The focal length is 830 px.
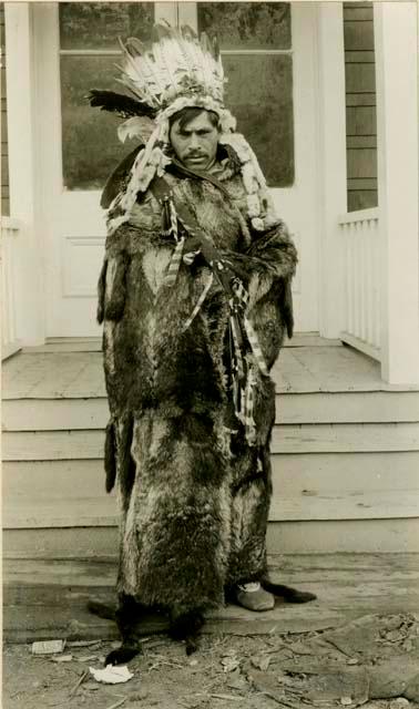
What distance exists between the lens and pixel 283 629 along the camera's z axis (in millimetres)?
2957

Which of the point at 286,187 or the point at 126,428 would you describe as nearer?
the point at 126,428

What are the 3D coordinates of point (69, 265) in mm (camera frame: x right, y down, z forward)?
(-826, -526, 4914)

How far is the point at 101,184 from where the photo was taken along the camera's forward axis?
4934mm

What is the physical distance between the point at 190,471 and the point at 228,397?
0.28 m

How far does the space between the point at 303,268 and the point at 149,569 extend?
268cm

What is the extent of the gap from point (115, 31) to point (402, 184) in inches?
77.5

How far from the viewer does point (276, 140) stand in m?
4.96

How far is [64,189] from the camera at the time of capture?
4.91 m

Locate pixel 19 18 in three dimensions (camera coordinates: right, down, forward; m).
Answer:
(-1.06, -1.87, 4.64)

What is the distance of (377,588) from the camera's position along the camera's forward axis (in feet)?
10.5

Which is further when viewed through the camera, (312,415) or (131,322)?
(312,415)

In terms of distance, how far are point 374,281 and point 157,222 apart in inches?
74.8

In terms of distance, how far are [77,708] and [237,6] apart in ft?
13.1

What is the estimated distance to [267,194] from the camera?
283 cm

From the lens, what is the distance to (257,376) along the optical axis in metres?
2.80

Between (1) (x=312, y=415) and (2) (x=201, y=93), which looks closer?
(2) (x=201, y=93)

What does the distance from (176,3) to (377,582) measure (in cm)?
340

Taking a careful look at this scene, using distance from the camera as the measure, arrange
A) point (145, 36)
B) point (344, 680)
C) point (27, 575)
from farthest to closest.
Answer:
point (145, 36) → point (27, 575) → point (344, 680)

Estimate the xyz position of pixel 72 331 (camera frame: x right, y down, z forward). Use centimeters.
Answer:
(-79, -13, 480)

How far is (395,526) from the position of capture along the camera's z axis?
3.52m

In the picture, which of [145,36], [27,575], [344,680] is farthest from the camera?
[145,36]

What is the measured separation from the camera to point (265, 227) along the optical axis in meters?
2.79
